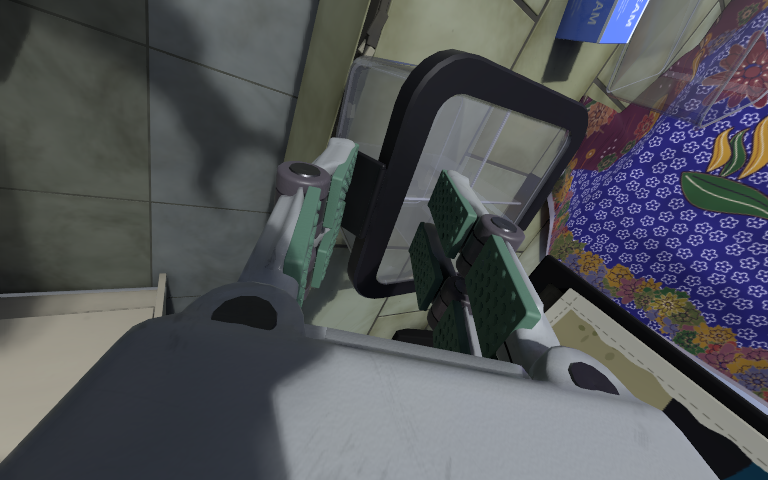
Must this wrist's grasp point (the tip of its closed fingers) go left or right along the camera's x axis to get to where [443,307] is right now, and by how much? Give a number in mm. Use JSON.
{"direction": "right", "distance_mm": 22}

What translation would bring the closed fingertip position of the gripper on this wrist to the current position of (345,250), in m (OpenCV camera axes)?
(-0.042, 0.021, 0.163)

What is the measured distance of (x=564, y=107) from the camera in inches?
6.06

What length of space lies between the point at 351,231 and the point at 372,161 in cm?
3.9

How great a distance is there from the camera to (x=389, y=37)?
0.188 m

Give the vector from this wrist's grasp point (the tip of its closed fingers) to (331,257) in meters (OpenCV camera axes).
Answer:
(-0.056, 0.028, 0.160)

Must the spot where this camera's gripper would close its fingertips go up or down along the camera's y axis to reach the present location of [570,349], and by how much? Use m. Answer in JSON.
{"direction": "down", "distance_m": 0.030}

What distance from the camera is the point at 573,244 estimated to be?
0.512 metres

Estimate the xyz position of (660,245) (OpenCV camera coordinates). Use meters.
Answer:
(0.442, 0.009, 0.443)

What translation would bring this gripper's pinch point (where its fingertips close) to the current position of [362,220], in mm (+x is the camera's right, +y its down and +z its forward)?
(-12, 0, 12)

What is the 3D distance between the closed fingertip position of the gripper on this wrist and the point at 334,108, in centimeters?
13.9

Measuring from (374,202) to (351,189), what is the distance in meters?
0.014

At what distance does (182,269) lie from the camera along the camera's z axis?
3.197 ft

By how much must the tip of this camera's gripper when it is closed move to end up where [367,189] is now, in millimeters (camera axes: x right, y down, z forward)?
(-9, -15, 4)

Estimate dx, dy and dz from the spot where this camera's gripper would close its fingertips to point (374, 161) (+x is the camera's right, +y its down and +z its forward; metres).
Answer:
(-0.006, -0.026, -0.003)

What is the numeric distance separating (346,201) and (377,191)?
20 millimetres

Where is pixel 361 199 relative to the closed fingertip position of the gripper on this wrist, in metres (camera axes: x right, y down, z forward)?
(-0.012, -0.010, 0.008)

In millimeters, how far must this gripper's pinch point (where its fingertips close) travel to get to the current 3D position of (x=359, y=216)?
18

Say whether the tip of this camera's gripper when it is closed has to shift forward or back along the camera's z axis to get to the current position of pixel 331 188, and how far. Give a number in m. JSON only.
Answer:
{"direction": "back", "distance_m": 0.038}

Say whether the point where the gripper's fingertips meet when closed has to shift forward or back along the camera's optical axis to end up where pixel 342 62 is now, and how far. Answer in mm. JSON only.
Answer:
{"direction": "forward", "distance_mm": 84}
